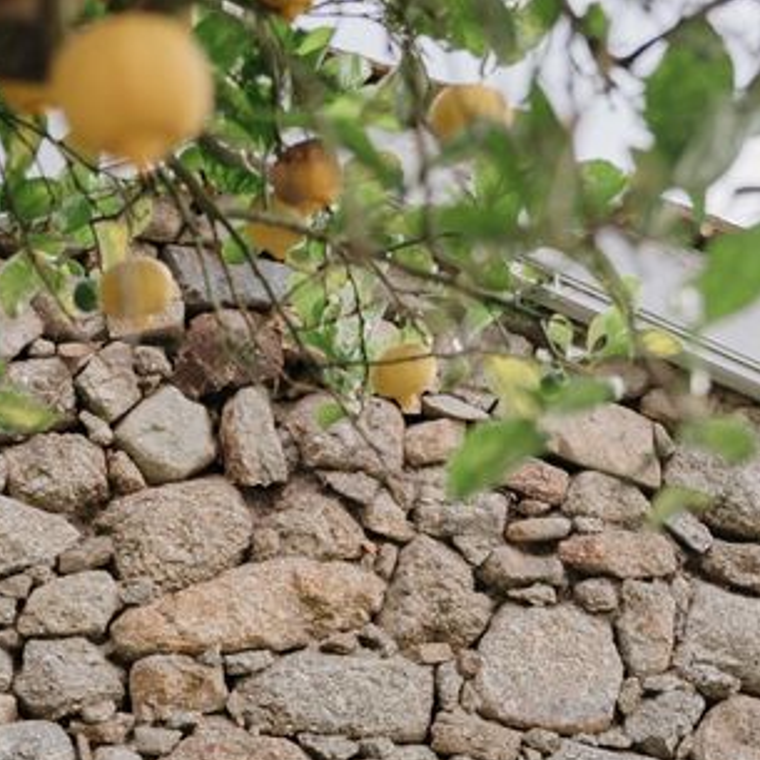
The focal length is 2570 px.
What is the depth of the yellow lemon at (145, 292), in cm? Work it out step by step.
Edge pixels: (99, 292), (179, 292)
Real span: about 6.0 cm
Span in the image = 179 - 99 = 80 px
Distance from the camera = focal length * real span / span in the image = 2570 * 6.0 / 80 = 192.8 cm
